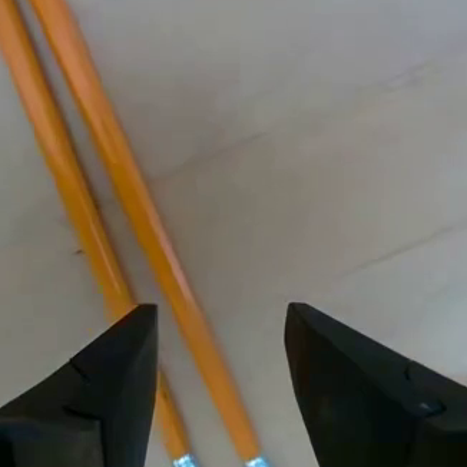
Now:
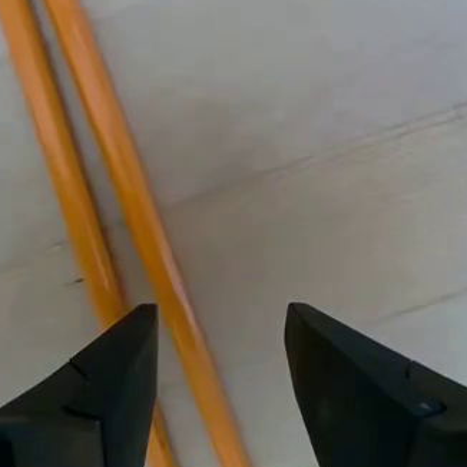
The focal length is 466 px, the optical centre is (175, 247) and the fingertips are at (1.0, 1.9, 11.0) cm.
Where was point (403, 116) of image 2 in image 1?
[362, 83]
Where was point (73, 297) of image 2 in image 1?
[75, 266]
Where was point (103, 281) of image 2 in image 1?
[103, 258]
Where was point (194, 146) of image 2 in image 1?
[174, 120]
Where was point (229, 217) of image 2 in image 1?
[213, 184]
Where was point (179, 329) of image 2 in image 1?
[175, 295]
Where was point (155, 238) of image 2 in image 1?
[146, 211]
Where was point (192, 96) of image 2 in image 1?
[169, 73]
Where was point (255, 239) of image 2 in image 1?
[238, 204]
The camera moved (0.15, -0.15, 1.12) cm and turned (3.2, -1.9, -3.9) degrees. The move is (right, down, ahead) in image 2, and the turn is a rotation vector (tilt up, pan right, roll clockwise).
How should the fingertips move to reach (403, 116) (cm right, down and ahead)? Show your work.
Same point in image 1: (362, 83)
Lens distortion: small, but the parallax is too slight for a reliable depth
Depth by eye ≈ 11.1 cm
Right of the camera = (x - centre x) * depth / focal length = (403 - 175) * 11.1 / 466 = 5.4 cm
Down from the camera = (y - centre y) * depth / focal length = (116 - 247) * 11.1 / 466 = -3.1 cm
From the fingertips = (right, down, depth) - fingertips = (5.4, -3.1, 11.1) - (1.0, 1.9, 11.0) = (4.4, -5.0, 0.1) cm
If I closed now, would that point be between the fingertips? no
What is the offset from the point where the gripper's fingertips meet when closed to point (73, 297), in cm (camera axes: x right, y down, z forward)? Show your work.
Same point in image 1: (75, 266)
Lens distortion: small, but the parallax is too slight for a reliable depth
Depth by eye ≈ 12.3 cm
Right of the camera = (x - centre x) * depth / focal length = (73 - 175) * 12.3 / 466 = -2.7 cm
Down from the camera = (y - centre y) * depth / focal length = (297 - 247) * 12.3 / 466 = 1.3 cm
From the fingertips = (right, down, depth) - fingertips = (-2.7, 1.3, 12.3) - (1.0, 1.9, 11.0) = (-3.7, -0.6, 1.3) cm
If I closed now, would that point be between the fingertips? maybe
